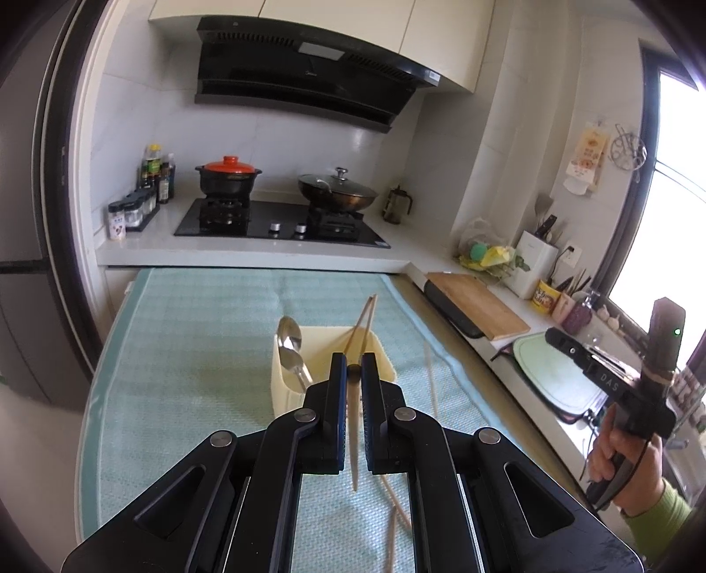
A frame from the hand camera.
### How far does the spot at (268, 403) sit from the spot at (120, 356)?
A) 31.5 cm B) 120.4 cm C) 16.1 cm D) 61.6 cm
A) 31.5 cm

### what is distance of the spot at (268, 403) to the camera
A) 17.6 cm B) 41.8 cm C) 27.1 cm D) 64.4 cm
B) 41.8 cm

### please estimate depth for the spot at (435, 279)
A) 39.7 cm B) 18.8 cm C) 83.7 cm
C) 83.7 cm

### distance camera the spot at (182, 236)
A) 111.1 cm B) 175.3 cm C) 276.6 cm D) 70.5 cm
D) 70.5 cm

